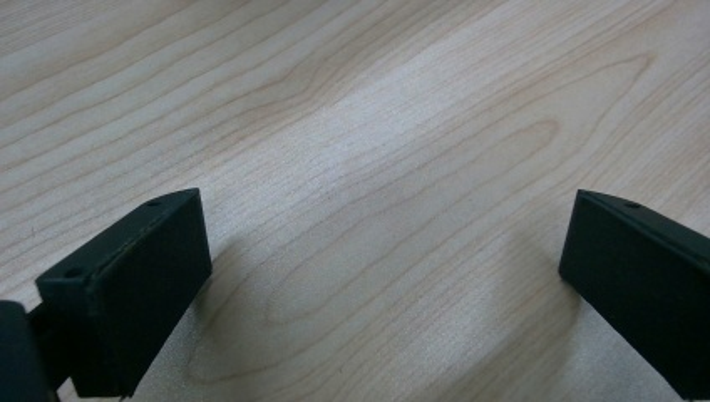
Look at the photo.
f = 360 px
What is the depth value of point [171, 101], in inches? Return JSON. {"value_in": 5.7}
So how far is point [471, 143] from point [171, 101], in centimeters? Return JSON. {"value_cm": 12.1}
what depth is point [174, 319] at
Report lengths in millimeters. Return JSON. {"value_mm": 82}
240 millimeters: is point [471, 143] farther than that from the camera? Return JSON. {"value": false}
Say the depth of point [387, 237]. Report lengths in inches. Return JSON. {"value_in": 5.1}
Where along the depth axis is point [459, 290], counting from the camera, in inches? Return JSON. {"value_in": 4.9}
